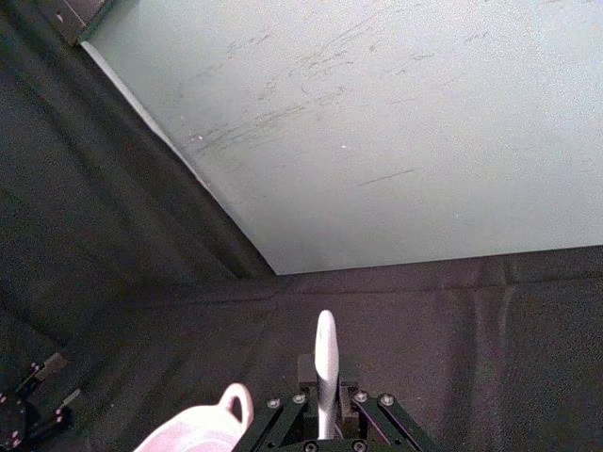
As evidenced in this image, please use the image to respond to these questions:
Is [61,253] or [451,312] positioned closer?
[451,312]

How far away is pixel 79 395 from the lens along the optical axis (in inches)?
16.13

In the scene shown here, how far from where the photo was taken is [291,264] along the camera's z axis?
1.063m

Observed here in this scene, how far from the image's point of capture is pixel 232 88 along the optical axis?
736 mm

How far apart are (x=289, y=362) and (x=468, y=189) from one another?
47.1cm

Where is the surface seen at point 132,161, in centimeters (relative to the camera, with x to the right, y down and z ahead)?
(-40.2, -15.6, 88.1)

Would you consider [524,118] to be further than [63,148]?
No

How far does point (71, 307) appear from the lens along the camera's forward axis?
2.806ft

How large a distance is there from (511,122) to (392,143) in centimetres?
19.1

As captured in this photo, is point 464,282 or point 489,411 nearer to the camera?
point 489,411

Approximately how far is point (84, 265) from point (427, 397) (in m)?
0.836

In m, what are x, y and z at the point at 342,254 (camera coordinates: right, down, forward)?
(0.105, 0.071, 0.945)

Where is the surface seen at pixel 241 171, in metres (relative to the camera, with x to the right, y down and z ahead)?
(-0.142, -0.131, 0.888)

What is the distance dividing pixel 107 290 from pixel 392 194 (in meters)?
0.715

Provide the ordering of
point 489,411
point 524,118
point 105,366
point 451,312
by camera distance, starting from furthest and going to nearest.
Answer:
point 105,366
point 524,118
point 451,312
point 489,411

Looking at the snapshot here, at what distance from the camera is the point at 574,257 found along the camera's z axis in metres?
0.318

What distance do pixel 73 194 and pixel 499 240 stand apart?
919 mm

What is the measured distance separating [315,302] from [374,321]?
0.097 meters

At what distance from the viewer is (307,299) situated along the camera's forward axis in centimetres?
47.6

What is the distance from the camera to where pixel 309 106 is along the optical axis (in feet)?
2.280

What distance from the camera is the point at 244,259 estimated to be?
1.035m

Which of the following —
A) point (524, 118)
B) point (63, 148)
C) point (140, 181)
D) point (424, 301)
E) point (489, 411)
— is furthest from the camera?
point (140, 181)

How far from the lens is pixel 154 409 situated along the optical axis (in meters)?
0.481
